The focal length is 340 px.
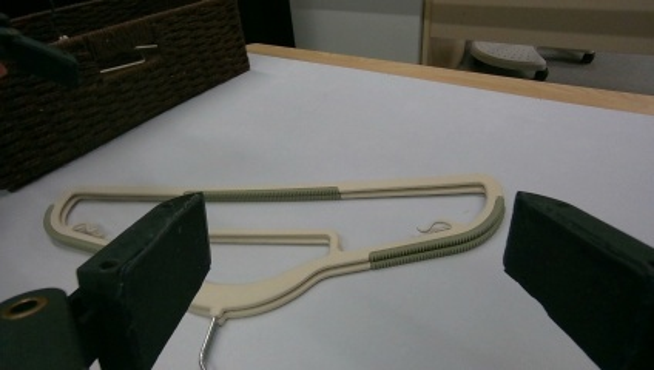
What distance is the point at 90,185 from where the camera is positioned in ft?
1.16

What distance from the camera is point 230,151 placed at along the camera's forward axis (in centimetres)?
37.4

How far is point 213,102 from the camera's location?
0.48 metres

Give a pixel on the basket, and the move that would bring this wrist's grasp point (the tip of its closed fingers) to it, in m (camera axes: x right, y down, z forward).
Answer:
(116, 70), offset (-0.264, -0.149, 0.292)

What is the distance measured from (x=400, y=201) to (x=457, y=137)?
11.3 centimetres

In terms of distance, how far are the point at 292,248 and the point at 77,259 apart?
180 mm

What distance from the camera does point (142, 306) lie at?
0.07 m

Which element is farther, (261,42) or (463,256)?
(261,42)

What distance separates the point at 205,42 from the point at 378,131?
11.72 inches

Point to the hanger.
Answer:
[262,193]

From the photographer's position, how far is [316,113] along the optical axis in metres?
0.42

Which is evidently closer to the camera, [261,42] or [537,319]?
[537,319]

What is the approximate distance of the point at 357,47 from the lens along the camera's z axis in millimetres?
1611

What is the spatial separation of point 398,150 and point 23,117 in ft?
1.29

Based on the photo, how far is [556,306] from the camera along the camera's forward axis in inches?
3.14

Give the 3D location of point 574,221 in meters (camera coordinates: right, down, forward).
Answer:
(0.056, 0.008, 0.075)

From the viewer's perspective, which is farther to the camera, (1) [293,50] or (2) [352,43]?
(2) [352,43]

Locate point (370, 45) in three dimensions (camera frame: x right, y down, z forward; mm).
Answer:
(213, -659, 1566)

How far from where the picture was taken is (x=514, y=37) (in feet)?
4.13
